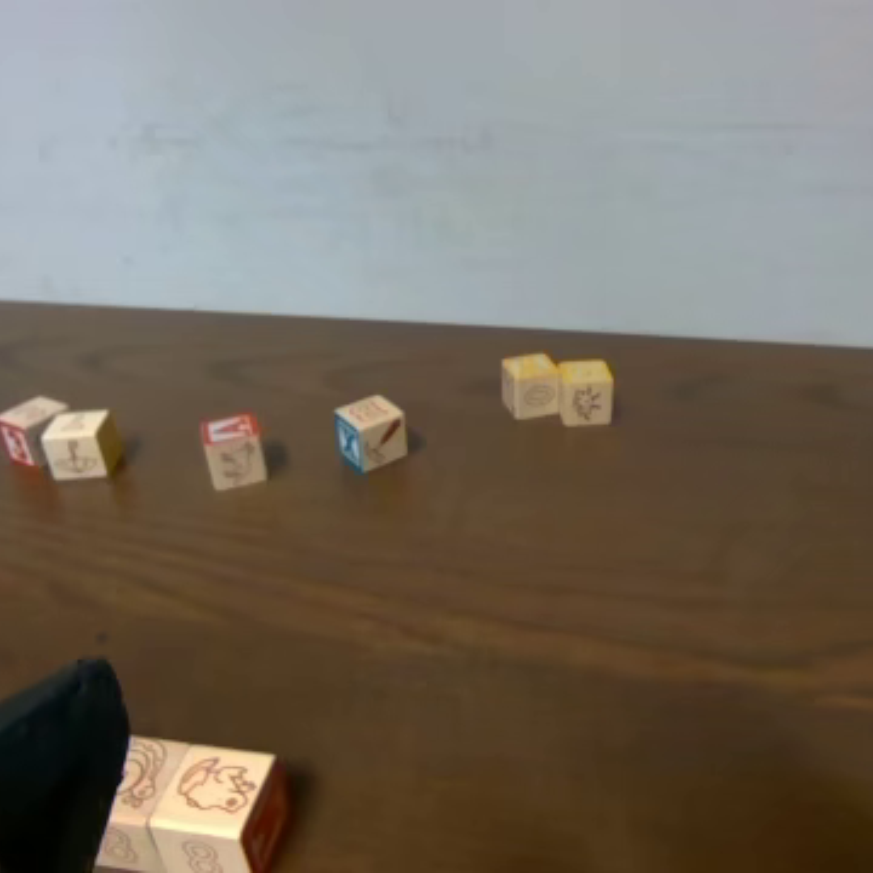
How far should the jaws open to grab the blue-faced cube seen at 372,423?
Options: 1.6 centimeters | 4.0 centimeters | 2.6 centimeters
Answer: 4.0 centimeters
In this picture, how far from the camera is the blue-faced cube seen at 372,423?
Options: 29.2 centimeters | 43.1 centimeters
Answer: 43.1 centimeters
